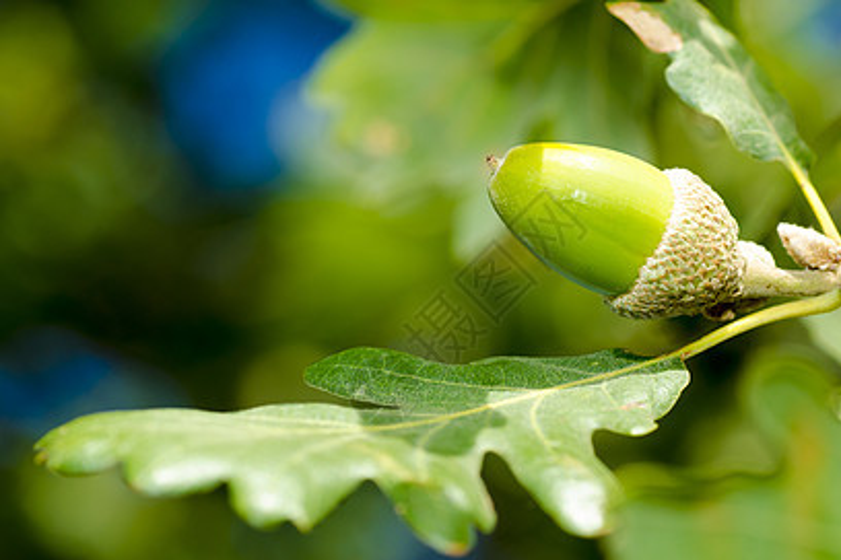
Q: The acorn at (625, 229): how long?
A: About 1.2 in.
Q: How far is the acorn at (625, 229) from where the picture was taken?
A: About 5.7 in.
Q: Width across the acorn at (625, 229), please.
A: About 0.6 in.
